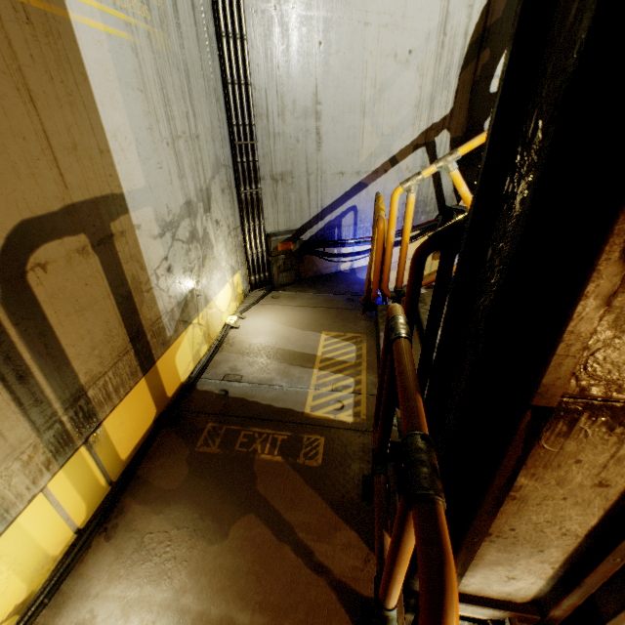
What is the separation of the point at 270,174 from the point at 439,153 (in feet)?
10.0

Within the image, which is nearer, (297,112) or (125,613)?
(125,613)

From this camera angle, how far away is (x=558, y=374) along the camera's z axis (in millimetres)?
788

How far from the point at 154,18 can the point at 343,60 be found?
8.13 ft

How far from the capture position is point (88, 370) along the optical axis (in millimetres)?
1976

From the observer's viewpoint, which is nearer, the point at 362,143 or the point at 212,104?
the point at 212,104

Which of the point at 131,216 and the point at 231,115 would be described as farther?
the point at 231,115

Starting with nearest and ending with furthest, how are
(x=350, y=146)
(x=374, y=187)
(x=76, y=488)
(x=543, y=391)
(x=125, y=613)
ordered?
(x=543, y=391), (x=125, y=613), (x=76, y=488), (x=350, y=146), (x=374, y=187)

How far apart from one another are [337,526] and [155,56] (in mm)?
3622

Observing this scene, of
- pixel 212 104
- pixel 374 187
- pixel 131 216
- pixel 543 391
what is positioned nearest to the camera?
pixel 543 391

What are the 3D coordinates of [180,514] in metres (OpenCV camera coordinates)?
(-0.87, 1.32, 2.04)

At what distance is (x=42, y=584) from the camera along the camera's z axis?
1.74 m

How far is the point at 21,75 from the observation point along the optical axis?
1.49 metres

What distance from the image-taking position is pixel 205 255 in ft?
11.1

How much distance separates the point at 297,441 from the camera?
2500mm

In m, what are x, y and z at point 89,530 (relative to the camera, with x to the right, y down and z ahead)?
(-1.38, 1.35, 1.93)

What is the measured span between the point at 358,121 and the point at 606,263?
4.61 metres

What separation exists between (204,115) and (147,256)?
5.68 ft

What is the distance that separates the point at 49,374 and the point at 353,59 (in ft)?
15.5

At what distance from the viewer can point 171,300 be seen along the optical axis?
9.23ft

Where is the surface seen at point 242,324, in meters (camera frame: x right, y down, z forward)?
(-0.90, 0.16, 4.01)

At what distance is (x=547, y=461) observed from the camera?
3.38 ft

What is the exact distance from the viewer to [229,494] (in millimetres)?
2148
